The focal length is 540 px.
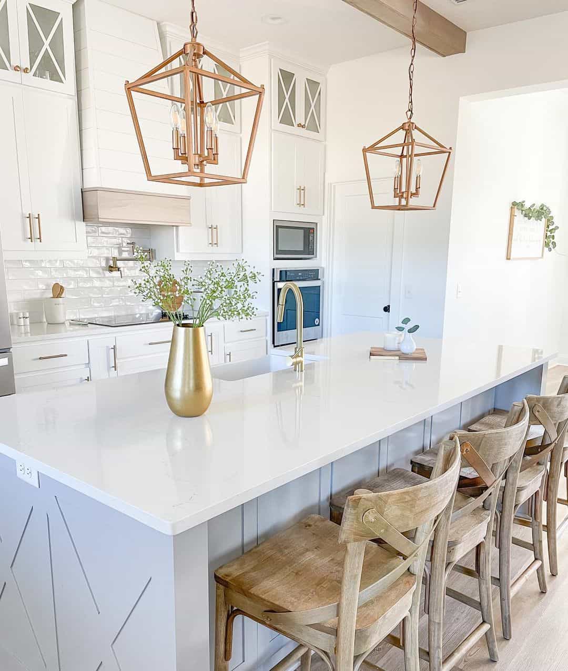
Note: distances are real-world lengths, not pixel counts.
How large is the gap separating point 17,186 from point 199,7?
1.67 meters

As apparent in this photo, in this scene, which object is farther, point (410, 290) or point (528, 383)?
point (410, 290)

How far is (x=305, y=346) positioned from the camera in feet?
9.81

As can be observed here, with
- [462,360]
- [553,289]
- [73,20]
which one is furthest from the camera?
[553,289]

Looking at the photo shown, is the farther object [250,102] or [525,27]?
[250,102]

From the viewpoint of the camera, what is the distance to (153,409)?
1752mm

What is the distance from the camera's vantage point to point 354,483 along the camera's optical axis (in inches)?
81.8

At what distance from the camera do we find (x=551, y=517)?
2395 mm

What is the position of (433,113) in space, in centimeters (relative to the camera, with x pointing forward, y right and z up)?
(425, 117, 174)

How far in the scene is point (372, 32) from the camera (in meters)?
4.05

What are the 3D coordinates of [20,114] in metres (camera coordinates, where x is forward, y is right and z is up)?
(3.25, -1.58, 1.32)

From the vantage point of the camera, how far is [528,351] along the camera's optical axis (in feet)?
9.71

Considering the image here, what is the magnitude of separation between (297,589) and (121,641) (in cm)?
44

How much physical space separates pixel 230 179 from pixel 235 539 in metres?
1.10

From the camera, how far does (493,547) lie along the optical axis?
2.58 m

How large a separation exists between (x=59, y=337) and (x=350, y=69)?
3.36 m

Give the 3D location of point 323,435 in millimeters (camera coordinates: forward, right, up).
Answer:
(1544, 112, -286)

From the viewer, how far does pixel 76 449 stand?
1397 mm

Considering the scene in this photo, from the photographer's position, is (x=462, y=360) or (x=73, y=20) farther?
(x=73, y=20)

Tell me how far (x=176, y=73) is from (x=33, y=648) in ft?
5.74

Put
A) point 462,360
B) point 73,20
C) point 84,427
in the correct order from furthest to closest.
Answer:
point 73,20 → point 462,360 → point 84,427

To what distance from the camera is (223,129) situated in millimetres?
4426

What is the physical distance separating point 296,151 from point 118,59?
1669 mm
